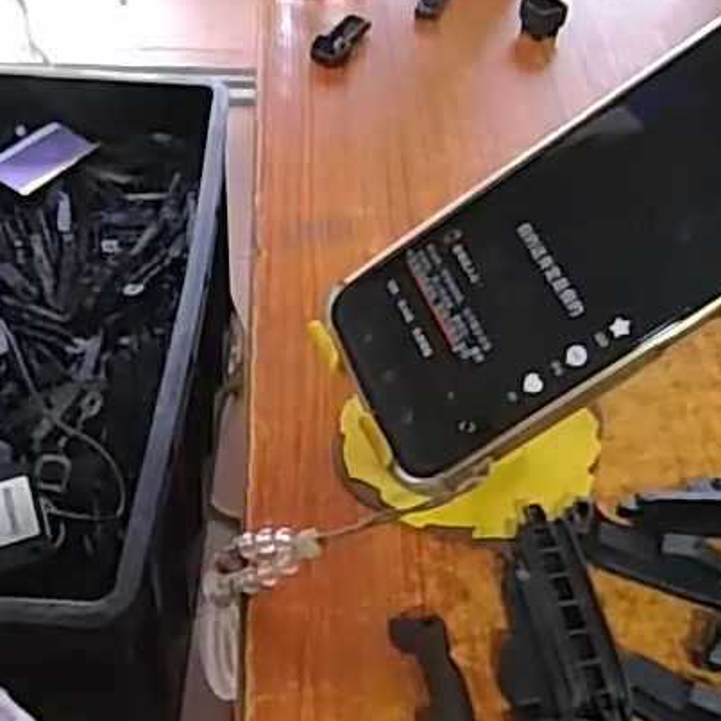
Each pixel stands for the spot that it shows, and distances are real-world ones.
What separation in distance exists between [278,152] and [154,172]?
1.817 feet

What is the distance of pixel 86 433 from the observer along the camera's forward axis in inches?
30.26

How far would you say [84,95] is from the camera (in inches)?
39.06

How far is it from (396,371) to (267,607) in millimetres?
85

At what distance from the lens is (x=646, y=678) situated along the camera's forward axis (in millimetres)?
301

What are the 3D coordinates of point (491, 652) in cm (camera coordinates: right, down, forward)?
(4.1, 9.1, 31.2)

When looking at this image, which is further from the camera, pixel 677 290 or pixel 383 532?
pixel 383 532

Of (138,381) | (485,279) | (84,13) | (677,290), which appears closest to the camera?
(677,290)

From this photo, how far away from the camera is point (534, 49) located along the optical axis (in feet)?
1.81

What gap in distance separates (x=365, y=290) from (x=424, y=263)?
0.02 m

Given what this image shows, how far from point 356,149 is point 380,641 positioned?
246 millimetres

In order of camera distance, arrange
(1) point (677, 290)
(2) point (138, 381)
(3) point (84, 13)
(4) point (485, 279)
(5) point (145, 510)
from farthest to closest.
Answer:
(3) point (84, 13), (2) point (138, 381), (5) point (145, 510), (4) point (485, 279), (1) point (677, 290)

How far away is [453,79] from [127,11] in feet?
4.30

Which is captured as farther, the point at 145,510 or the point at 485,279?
the point at 145,510

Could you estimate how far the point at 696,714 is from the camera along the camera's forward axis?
29.3cm

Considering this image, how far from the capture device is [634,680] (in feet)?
0.98

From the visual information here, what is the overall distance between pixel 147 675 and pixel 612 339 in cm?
71.9

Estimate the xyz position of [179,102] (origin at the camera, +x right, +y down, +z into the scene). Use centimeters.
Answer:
(-18.3, -26.1, 100.2)

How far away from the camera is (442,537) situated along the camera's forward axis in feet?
1.10

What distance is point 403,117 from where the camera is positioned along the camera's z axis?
493 mm

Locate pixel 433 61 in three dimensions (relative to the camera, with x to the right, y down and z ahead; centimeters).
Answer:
(4.0, -16.3, 53.8)

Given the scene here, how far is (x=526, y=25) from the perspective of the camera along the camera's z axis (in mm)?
553
